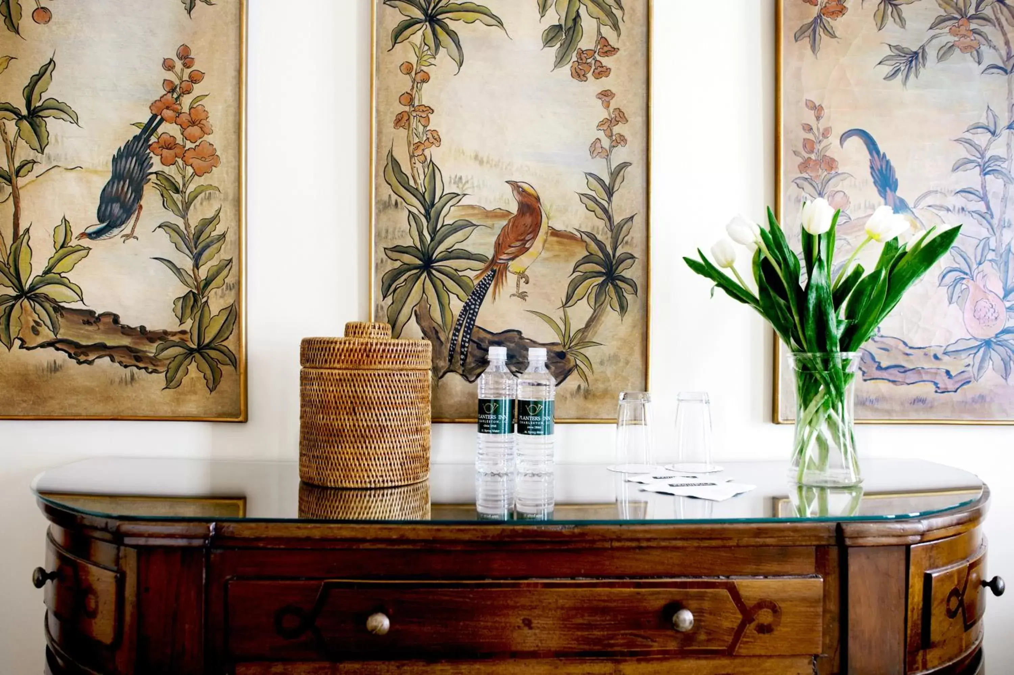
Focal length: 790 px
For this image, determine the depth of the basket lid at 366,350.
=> approximately 1.24 metres
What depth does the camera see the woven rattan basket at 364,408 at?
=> approximately 1.23 metres
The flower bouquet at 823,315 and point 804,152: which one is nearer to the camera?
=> the flower bouquet at 823,315
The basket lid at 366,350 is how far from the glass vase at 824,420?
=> approximately 0.73 metres
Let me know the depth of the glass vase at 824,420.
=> approximately 1.24 metres
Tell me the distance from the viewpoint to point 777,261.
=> approximately 1.29 metres
